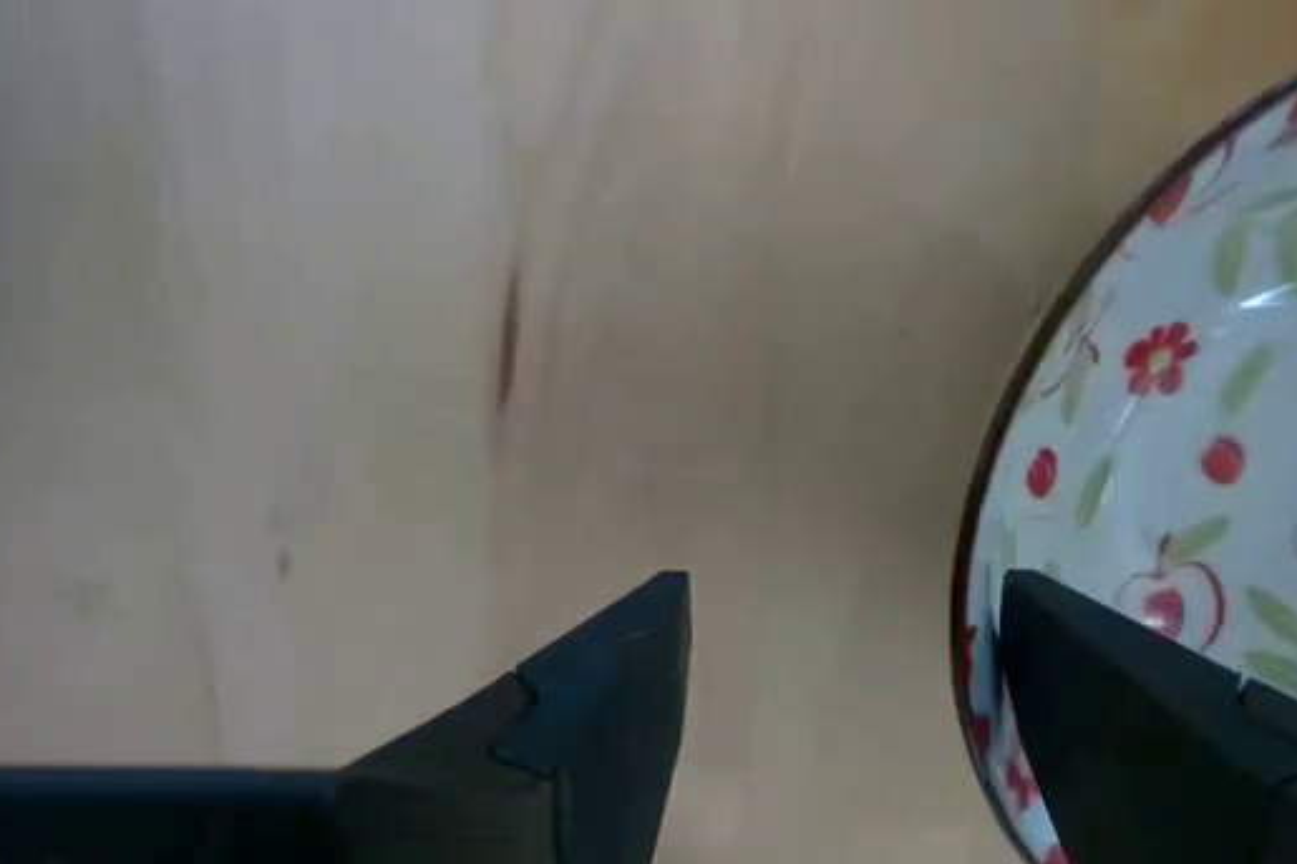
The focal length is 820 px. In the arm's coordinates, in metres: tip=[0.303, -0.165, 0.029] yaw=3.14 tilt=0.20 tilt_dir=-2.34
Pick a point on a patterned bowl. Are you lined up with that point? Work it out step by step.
Patterned bowl: at (1260, 469)
Spot straight below the gripper: (776, 529)
Error right in the image ~ 0.073 m
Error up in the image ~ 0.013 m
Image right, in the arm's axes = (cos(yaw), sin(yaw)) = (cos(3.14), sin(3.14)) = (-1.000, 0.002)
Image up, in the arm's axes = (-sin(yaw), cos(yaw)) = (-0.002, -1.000)
Move = error right * image right + error up * image up = 0.073 * (-1.000, 0.002) + 0.013 * (-0.002, -1.000) = (-0.073, -0.013) m
Target = tip + move = (0.303, -0.165) + (-0.073, -0.013) = (0.230, -0.178) m
Distance to move = sqrt((-0.073)**2 + (-0.013)**2) = 0.074 m
Lined up (within 0.02 m)? 0.074 >= 0.02, so no
